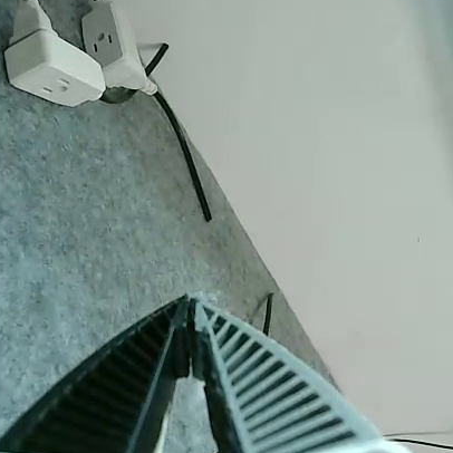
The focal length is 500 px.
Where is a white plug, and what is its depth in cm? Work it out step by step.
Pixel: (47, 68)
Endpoints: (9, 76), (59, 37)
Size in pixels = sqrt((59 - 9)**2 + (76 - 37)**2) = 63 px
Real size ~ 3.4 cm
Depth = focal length * real size / size in pixels = 500 * 3.4 / 63 = 27.0 cm
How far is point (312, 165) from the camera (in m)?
0.46
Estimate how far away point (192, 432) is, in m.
0.31
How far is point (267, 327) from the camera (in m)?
0.47
